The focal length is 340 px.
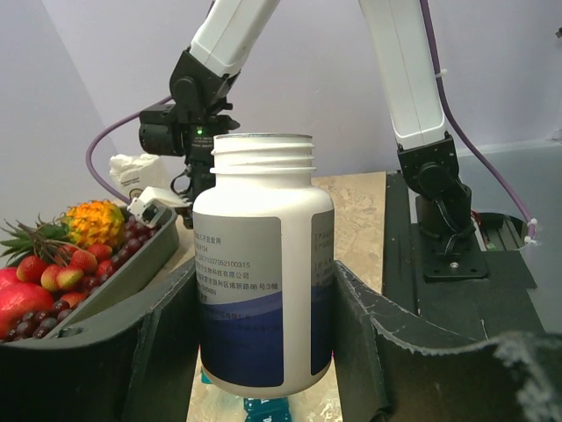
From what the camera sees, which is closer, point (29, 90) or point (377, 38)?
point (377, 38)

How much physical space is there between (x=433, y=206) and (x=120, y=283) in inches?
17.15

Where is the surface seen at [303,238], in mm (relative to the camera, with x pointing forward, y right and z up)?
(106, 5, -8)

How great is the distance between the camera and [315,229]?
0.108 meters

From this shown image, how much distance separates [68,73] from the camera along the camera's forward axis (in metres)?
0.795

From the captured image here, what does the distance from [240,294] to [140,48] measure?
819mm

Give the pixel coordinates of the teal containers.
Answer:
(263,410)

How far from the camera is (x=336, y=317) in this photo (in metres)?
0.125

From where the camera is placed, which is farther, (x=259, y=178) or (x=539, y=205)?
(x=539, y=205)

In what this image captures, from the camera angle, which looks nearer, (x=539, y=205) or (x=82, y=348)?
(x=82, y=348)

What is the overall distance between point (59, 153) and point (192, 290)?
0.821 metres

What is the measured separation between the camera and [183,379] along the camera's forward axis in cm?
11.5

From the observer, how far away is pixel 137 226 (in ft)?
1.868

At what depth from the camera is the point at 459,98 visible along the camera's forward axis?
0.647m

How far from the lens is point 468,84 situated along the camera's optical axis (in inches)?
24.85

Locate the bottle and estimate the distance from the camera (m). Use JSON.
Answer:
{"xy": [263, 255], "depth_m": 0.103}

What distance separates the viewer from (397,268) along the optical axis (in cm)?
45.4

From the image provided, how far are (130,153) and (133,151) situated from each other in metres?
0.014

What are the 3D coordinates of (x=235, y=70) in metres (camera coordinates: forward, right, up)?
(0.411, -0.061, 0.172)
